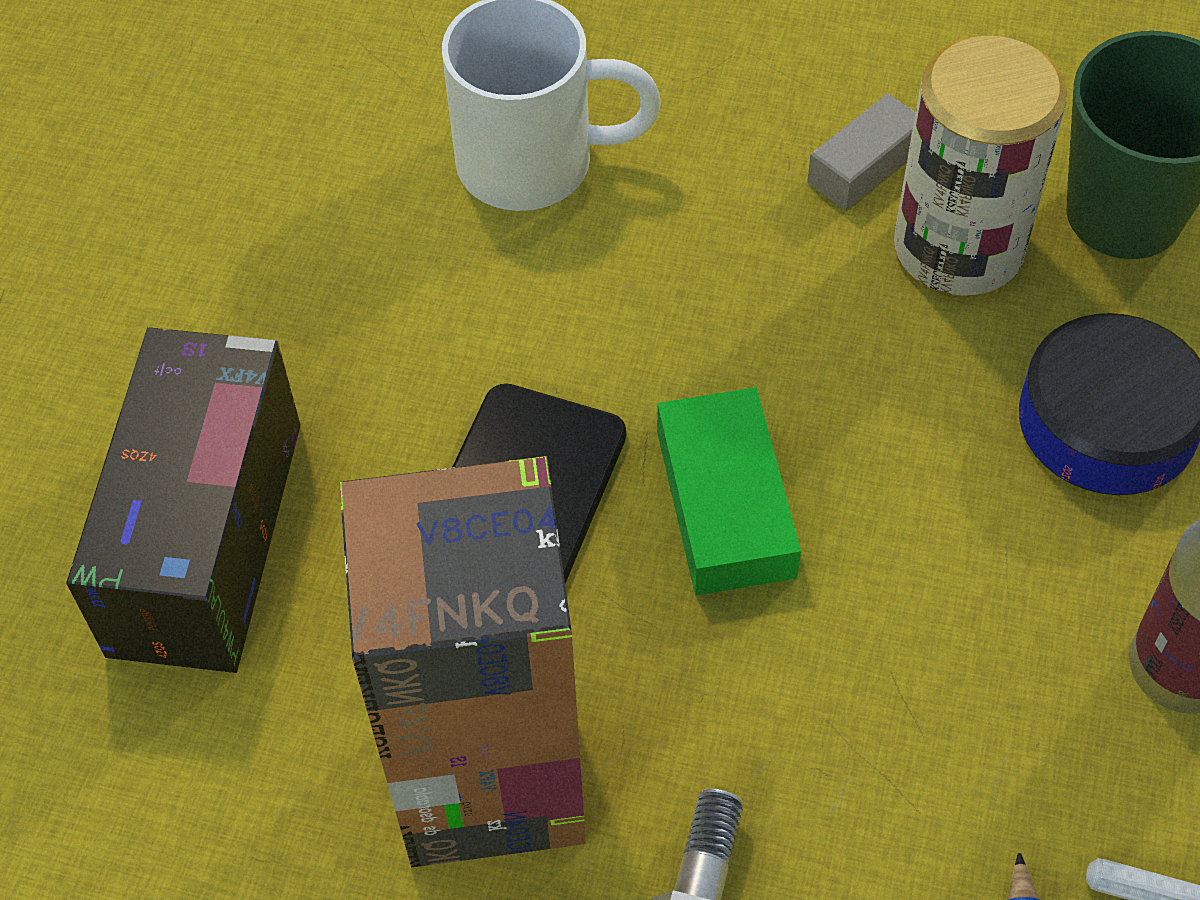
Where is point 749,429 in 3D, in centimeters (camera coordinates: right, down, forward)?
(6.9, -0.9, 90.3)

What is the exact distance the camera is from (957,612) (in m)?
0.879

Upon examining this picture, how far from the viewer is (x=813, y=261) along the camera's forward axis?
987mm

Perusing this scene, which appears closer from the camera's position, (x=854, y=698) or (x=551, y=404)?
(x=854, y=698)

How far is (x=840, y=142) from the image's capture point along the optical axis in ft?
3.269

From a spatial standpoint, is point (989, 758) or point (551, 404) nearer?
point (989, 758)

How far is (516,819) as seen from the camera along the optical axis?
0.790 metres

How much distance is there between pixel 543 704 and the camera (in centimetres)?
70.2

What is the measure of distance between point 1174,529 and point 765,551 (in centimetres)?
19.4

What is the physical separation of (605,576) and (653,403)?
98 mm

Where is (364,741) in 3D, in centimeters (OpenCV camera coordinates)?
(-10.3, 12.7, 85.1)

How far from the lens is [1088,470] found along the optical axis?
0.895m

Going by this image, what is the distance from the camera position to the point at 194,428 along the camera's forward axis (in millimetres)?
853

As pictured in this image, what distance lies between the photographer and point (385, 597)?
663 mm

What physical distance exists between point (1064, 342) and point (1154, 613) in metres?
0.152

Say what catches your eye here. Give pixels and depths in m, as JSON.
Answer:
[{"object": "block", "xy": [727, 491], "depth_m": 0.886}]

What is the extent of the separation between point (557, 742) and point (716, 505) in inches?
7.32

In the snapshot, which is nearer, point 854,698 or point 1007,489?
point 854,698
